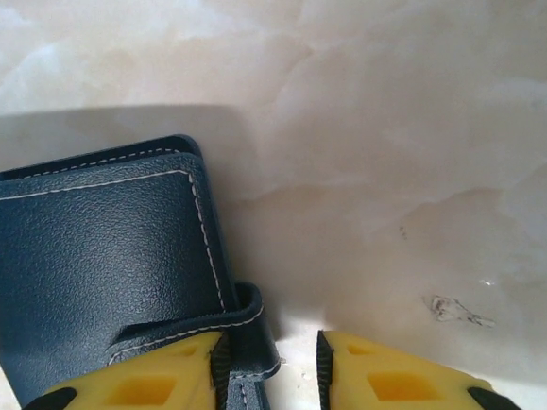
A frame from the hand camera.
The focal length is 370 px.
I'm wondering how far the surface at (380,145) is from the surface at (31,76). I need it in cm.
9.1cm
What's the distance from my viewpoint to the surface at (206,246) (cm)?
8.3cm
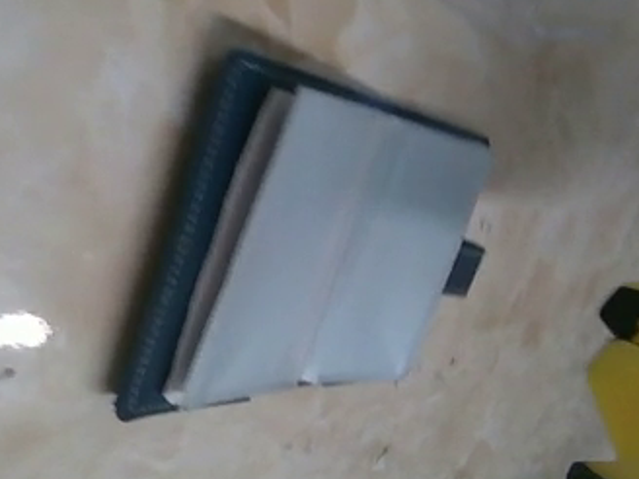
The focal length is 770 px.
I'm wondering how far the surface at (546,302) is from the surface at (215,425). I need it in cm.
24.8cm
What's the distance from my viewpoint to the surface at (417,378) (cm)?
35.4cm
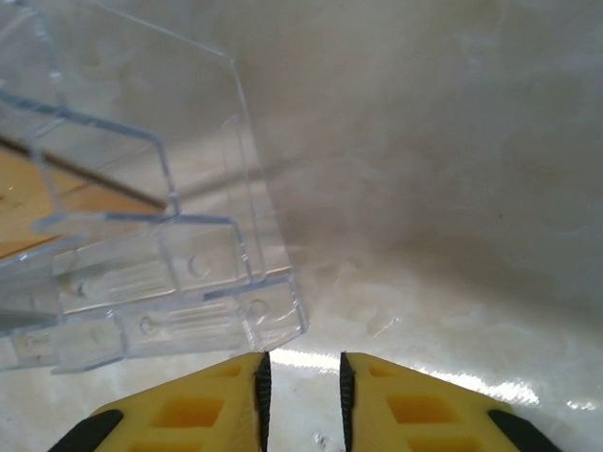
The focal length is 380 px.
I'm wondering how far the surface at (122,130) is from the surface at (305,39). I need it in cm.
8.7cm
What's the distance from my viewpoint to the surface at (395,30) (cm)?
10.8cm
